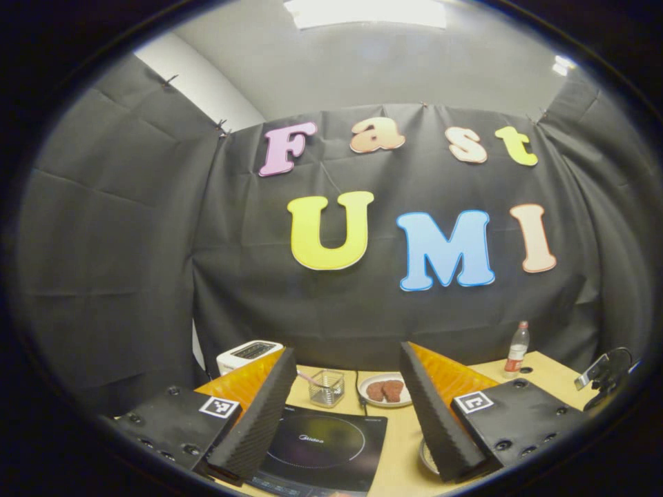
1. Tell me the distance from the camera to point (x=333, y=220). Answer in inches. Roughly is fine. Just the number.
35
2. Estimate the true distance between point (x=333, y=220) and point (x=340, y=205). Answer in inches. Roughly is fine. Just the number.
3
3. Find the distance between point (x=367, y=317) and the camera. Answer in inches. Roughly is fine. Just the number.
31
4. Please report the distance between the lens and point (x=182, y=290). Answer in inches. Roughly is fine. Just the number.
34
5. Guess how far point (x=193, y=370) is from the lens. Answer in inches. Roughly is fine. Just the number.
30
6. Distance of point (x=340, y=205) from the lens? Answer in inches. Roughly is fine. Just the number.
35
